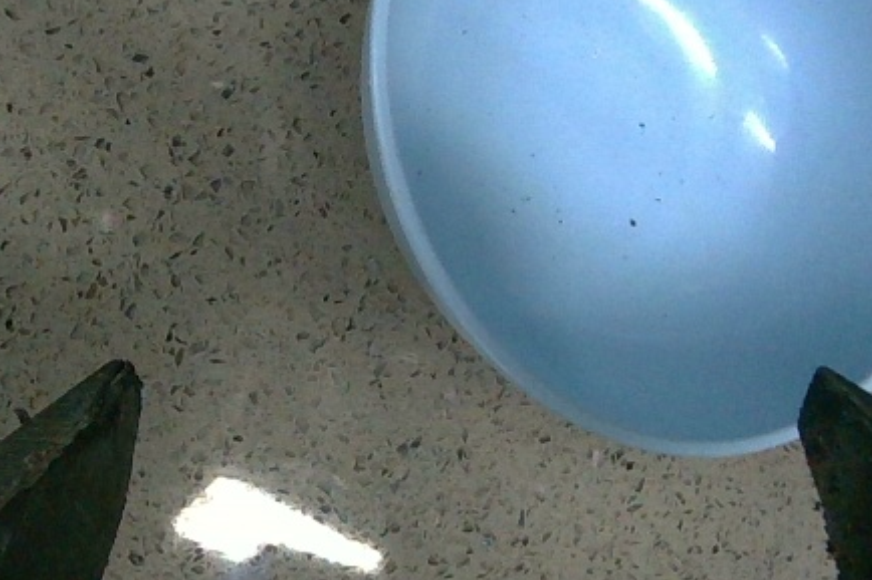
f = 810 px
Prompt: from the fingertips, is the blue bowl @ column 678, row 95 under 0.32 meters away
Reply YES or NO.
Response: YES

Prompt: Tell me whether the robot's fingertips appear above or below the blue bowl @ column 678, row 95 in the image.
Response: below

